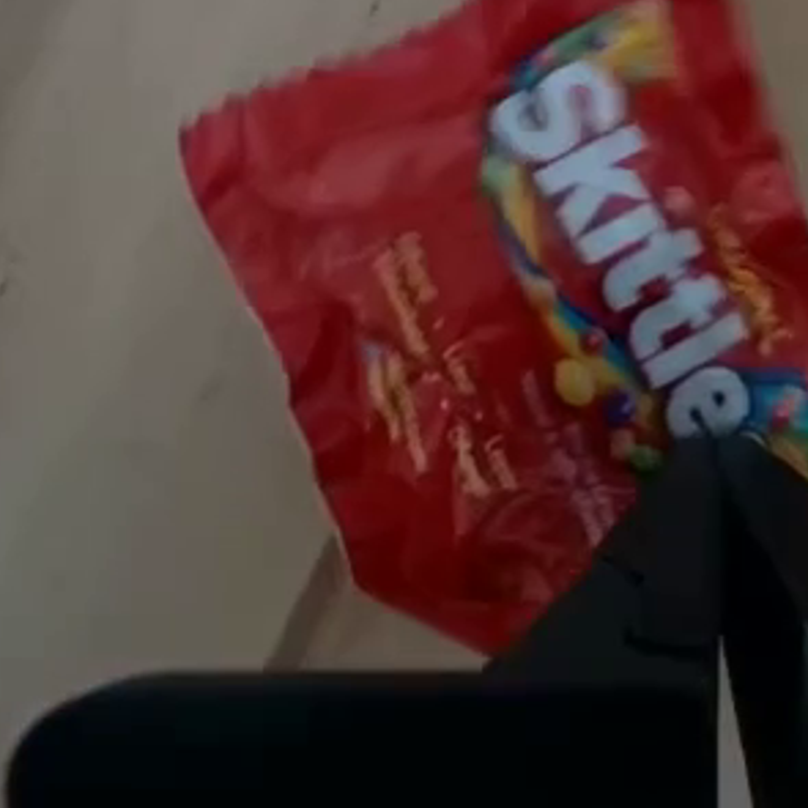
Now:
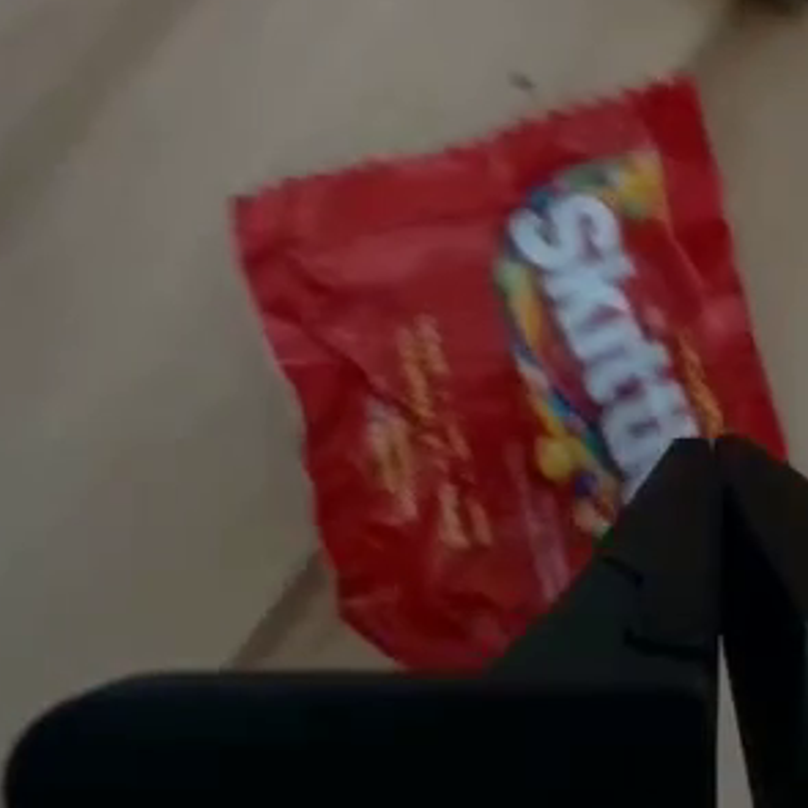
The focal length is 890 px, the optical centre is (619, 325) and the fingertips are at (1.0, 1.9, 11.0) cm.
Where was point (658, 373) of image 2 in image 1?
[688, 266]
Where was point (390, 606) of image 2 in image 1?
[414, 570]
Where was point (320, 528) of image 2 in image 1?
[324, 494]
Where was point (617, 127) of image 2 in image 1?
out of view
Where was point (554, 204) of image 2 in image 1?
[540, 80]
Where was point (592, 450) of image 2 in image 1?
[620, 367]
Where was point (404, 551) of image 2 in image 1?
[420, 508]
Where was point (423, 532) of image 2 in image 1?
[440, 484]
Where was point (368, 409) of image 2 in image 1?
[360, 351]
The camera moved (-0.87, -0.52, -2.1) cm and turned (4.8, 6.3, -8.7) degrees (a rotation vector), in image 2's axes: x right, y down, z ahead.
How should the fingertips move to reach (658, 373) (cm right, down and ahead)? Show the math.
In image 1: (688, 266)
Lens distortion: small
Corrected for the turn = (688, 266) rotated by (-4.8, -6.3, 8.7) degrees = (593, 344)
Shift in x = 593 - 658 = -65 px
Pixels from centre = 593 - 619 = -26 px
Depth = (focal length * move right - pixels from centre * move ahead) / shift = (890 * (-0.87) - (-26) * (-2.1)) / (-65) = (-774.3 - 54.6) / (-65) = -828.9 / (-65) = 12.8 cm
Right of the camera = (x - centre x) * depth / focal length = (658 - 619) * 12.8 / 890 = 0.6 cm
Down from the camera = (y - centre y) * depth / focal length = (373 - 325) * 12.8 / 890 = 0.7 cm
Offset = (right, down, depth) - fingertips = (0.6, 0.7, 12.8) - (1.0, 1.9, 11.0) = (-0.4, -1.2, 1.8) cm
Between the fingers? no
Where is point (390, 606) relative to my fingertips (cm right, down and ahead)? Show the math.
In image 1: (414, 570)
Lens distortion: small
Corrected for the turn = (414, 570) rotated by (-4.8, -6.3, 8.7) degrees = (258, 618)
Shift in x = 258 - 390 = -132 px
Pixels from centre = 258 - 619 = -361 px
Depth = (focal length * move right - pixels from centre * move ahead) / shift = (890 * (-0.87) - (-361) * (-2.1)) / (-132) = (-774.3 - 758.1) / (-132) = -1532.4 / (-132) = 11.6 cm
Right of the camera = (x - centre x) * depth / focal length = (390 - 619) * 11.6 / 890 = -3.0 cm
Down from the camera = (y - centre y) * depth / focal length = (606 - 325) * 11.6 / 890 = 3.7 cm
Offset = (right, down, depth) - fingertips = (-3.0, 3.7, 11.6) - (1.0, 1.9, 11.0) = (-4.0, 1.8, 0.6) cm
Between the fingers? no
